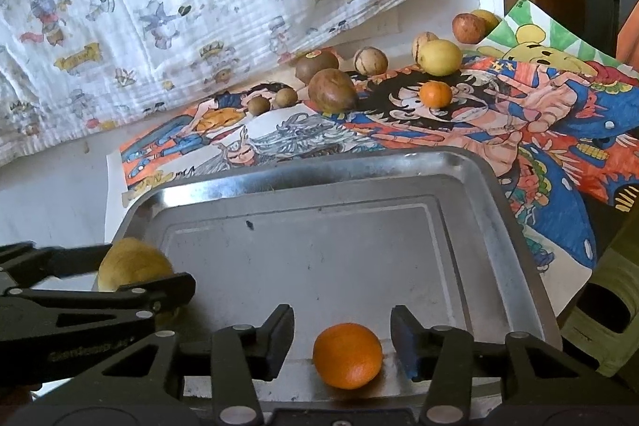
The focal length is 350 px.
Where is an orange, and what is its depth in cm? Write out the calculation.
Location: (347, 353)
Edge pixels: (312, 356), (382, 356)
Size in pixels = 382 - 312 = 70 px
Real size ≈ 3.2 cm
Depth = focal length · real size / size in pixels = 350 · 3.2 / 70 = 16.0 cm
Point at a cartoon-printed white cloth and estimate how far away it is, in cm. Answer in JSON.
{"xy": [106, 15], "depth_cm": 32.7}
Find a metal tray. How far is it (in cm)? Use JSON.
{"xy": [350, 237], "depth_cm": 24.0}
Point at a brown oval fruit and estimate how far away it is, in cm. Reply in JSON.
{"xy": [331, 90], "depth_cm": 36.8}
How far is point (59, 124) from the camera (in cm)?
38.1
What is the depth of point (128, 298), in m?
0.133
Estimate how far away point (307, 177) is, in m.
0.281
